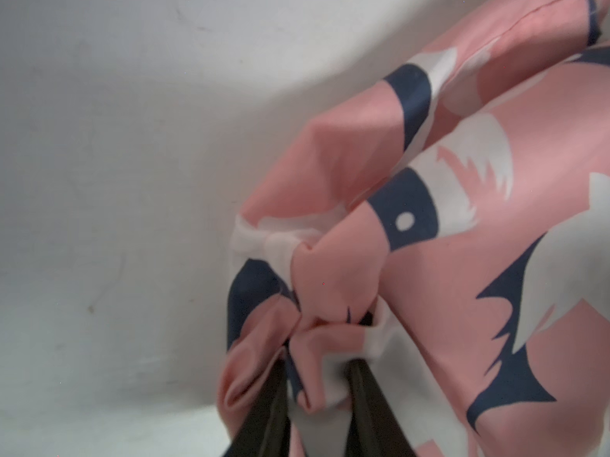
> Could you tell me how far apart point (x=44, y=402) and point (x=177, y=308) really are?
Just about 5 cm.
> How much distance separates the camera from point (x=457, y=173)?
I'd estimate 7 cm.
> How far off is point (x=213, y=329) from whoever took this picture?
10 cm.
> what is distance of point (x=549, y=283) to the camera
It's about 12 cm away.
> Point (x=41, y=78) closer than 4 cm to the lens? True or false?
false
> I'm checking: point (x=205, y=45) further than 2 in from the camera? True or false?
true
